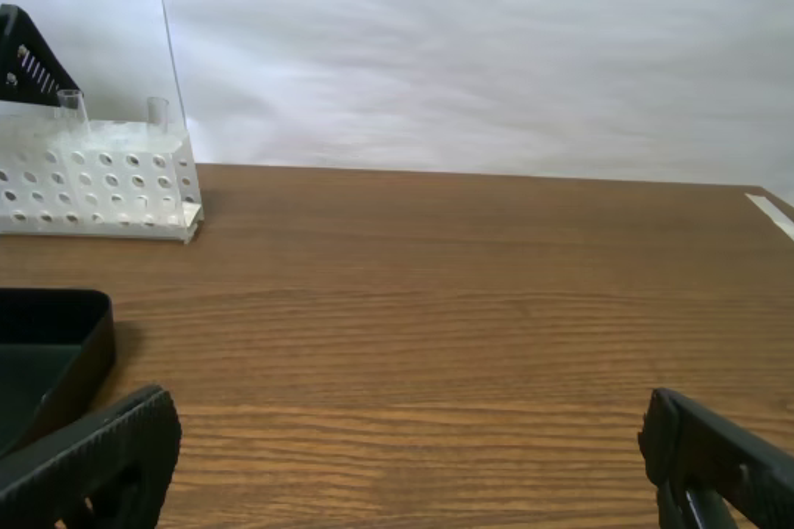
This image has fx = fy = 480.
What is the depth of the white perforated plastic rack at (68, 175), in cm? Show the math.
Physical span ~ 12.6 cm
Edge pixels: (71, 233), (75, 91)
Span in the image = sqrt((75 - 71)**2 + (233 - 91)**2) = 142 px
Distance from the camera = focal length * physical span / span in the image = 480 * 12.6 / 142 = 42.6 cm
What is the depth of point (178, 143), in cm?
42.1
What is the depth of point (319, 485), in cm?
25.7
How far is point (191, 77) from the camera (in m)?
0.539
